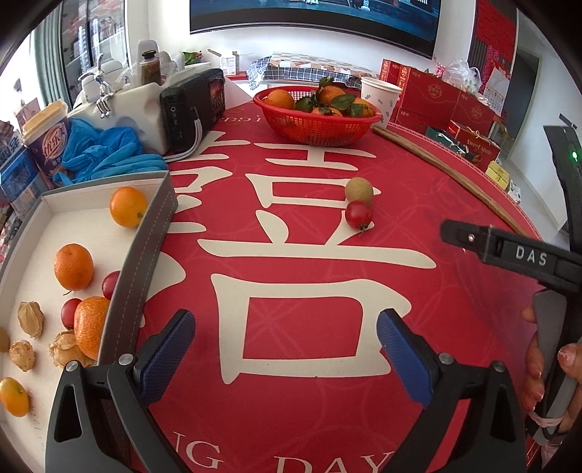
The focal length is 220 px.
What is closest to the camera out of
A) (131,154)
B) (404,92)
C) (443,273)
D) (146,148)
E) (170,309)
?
(170,309)

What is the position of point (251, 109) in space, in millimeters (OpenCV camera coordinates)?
(-61, -247, 340)

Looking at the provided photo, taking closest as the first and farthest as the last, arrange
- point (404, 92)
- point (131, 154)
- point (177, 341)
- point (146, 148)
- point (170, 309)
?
point (177, 341)
point (170, 309)
point (131, 154)
point (146, 148)
point (404, 92)

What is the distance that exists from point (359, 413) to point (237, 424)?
65mm

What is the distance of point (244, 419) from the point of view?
0.09 metres

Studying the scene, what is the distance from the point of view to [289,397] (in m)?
0.10

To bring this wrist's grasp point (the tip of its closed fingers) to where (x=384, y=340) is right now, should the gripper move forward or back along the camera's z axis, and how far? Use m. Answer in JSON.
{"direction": "back", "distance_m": 0.030}

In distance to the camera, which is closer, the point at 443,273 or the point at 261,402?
the point at 261,402

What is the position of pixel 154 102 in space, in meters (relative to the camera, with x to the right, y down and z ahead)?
(-0.146, -0.163, 0.178)

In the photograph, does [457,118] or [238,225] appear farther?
[457,118]

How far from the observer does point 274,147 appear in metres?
0.25

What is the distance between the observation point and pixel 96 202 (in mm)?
164

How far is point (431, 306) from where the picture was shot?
132mm

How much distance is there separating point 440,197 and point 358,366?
220mm

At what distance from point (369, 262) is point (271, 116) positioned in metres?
0.20

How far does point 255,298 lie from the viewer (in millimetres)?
133

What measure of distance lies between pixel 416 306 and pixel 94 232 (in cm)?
27.7

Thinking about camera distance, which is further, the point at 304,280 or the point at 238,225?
the point at 238,225

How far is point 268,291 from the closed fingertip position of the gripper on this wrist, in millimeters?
14

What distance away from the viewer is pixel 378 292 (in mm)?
138

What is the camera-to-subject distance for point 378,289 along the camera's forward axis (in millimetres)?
140

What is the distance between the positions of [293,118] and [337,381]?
0.789ft

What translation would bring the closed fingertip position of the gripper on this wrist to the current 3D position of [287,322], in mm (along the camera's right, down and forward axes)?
(2, 8, -6)

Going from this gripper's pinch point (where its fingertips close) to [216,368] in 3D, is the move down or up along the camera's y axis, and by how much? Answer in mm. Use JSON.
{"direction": "down", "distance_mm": 31}

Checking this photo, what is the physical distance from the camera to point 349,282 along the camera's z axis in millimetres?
143

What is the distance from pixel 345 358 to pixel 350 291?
1.73 inches

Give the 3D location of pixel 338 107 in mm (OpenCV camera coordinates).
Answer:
(62, -166, 220)
